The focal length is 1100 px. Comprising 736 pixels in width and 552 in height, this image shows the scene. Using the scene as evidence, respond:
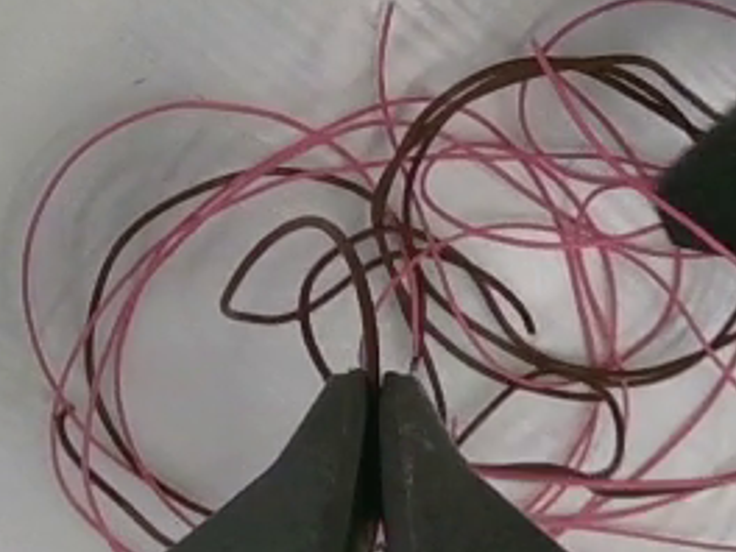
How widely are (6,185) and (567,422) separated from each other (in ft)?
0.436

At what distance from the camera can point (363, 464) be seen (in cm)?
11.2

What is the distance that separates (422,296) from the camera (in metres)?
0.238

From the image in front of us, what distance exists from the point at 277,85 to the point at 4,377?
3.42 inches

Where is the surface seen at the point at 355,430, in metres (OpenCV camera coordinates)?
(-0.001, 0.017, 0.118)

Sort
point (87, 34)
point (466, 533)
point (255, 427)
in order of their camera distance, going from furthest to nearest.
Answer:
point (255, 427) → point (87, 34) → point (466, 533)

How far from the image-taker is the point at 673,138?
0.233 meters

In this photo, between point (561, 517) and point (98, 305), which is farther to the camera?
point (561, 517)

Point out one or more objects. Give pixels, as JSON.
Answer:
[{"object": "brown strand", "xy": [374, 299]}]

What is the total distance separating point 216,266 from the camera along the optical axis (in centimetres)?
23.4

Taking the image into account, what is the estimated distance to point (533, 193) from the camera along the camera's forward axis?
0.767ft

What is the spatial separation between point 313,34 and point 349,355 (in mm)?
69

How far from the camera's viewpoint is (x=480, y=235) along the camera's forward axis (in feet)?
0.774

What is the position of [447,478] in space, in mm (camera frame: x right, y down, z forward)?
(7, 19, 103)

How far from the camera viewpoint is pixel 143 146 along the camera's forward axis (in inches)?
8.88

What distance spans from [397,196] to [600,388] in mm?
64

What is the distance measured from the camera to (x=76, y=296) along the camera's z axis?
23.4 cm

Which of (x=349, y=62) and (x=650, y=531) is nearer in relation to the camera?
(x=349, y=62)
